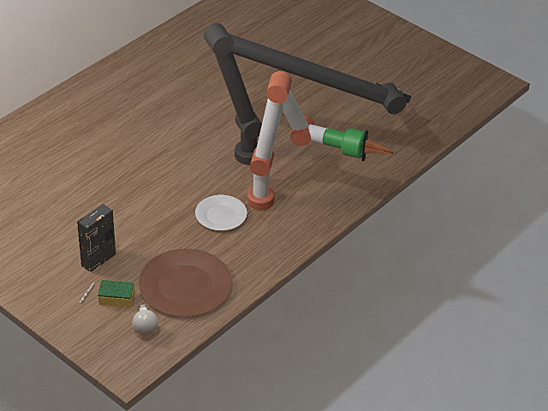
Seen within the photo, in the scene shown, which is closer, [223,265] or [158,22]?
[223,265]

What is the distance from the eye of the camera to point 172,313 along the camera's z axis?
11.604 ft

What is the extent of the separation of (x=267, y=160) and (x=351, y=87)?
0.312 meters

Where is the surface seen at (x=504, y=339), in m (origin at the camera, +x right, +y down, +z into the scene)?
(0.748, 0.434, 4.374)

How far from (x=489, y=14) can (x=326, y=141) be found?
7.286ft

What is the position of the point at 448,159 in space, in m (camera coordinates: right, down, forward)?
(0.647, -0.170, 5.015)

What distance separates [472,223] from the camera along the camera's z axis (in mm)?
4766

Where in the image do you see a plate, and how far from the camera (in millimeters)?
(221, 212), 3840 millimeters

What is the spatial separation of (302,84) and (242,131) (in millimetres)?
451

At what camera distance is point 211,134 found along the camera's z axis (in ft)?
13.436

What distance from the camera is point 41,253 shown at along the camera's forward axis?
370.7cm

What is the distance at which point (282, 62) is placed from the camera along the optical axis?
3.714 meters

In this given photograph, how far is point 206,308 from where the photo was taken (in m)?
3.556

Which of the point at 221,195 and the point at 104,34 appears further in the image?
the point at 104,34

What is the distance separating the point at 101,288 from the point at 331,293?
1.140 metres

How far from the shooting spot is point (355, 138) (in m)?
3.672

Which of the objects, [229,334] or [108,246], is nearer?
[108,246]

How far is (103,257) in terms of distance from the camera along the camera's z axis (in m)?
3.667
